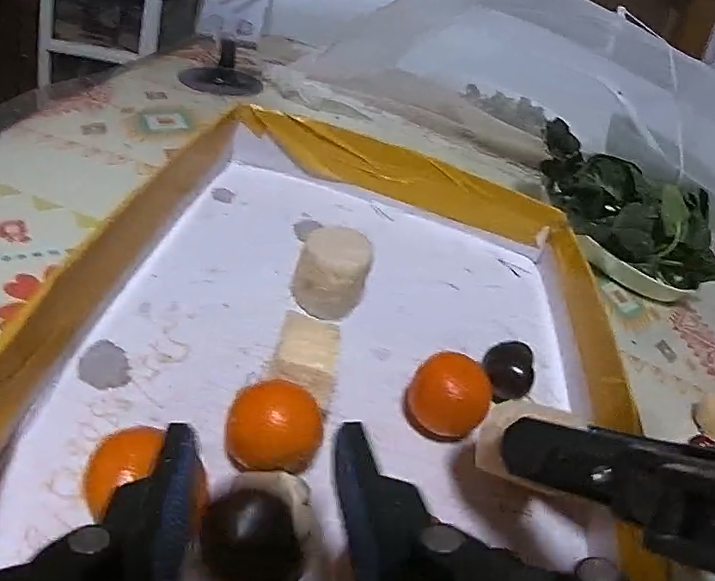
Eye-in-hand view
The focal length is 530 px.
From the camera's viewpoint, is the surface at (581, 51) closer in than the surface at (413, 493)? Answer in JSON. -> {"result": false}
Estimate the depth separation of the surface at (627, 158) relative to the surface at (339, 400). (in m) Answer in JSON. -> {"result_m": 0.287}
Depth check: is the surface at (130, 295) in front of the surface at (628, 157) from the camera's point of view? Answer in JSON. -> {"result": true}
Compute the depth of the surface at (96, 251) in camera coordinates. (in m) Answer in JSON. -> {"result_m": 0.185}
